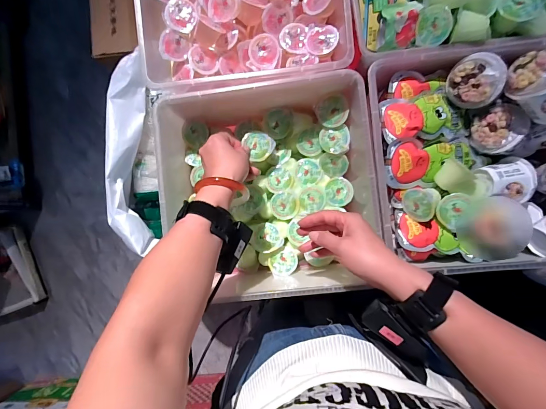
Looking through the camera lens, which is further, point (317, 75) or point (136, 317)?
point (317, 75)

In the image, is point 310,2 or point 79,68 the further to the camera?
point 79,68

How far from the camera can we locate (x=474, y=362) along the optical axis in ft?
0.954

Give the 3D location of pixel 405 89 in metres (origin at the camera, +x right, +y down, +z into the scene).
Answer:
(0.188, -0.163, 0.452)

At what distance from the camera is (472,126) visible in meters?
0.447

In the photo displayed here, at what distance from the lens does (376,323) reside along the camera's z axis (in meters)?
0.354

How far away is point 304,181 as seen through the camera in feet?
1.762

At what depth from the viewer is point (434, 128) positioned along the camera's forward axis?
435 mm

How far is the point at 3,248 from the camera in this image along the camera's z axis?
3.987 feet

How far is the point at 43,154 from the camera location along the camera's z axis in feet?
4.437

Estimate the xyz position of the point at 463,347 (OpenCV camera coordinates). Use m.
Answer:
(0.178, 0.134, 0.296)

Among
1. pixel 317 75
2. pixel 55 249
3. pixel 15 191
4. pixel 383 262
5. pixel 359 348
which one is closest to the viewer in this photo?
pixel 383 262

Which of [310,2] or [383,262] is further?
[310,2]

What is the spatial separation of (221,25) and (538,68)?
0.429 meters

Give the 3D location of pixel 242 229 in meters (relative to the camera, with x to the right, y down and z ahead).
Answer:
(-0.040, 0.033, 0.412)

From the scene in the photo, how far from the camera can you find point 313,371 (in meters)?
0.351

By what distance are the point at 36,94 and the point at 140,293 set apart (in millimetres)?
1493

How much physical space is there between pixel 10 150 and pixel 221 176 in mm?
1275

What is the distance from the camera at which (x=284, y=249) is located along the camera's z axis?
52.2 centimetres

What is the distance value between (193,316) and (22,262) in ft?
4.401

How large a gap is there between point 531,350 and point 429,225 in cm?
19.8

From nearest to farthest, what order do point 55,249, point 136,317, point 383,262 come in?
point 136,317 → point 383,262 → point 55,249

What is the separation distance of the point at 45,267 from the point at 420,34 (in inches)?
60.64
